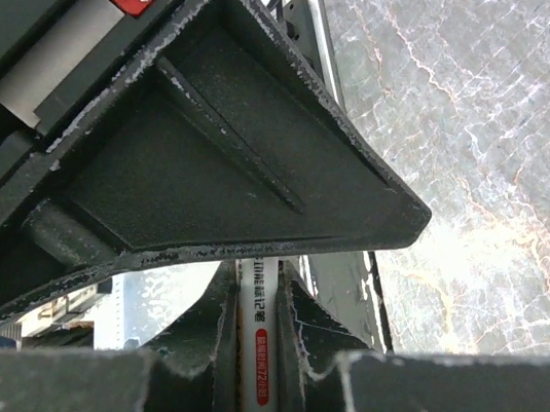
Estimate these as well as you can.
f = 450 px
The spot at pixel (x=231, y=374) lies at roughly 0.09 m from the camera.
The range from the camera to the spot at pixel (x=345, y=128) is 0.11 m.
The spot at pixel (x=426, y=148) sits deeper in the scene than the spot at pixel (x=127, y=115), by 0.24 m.
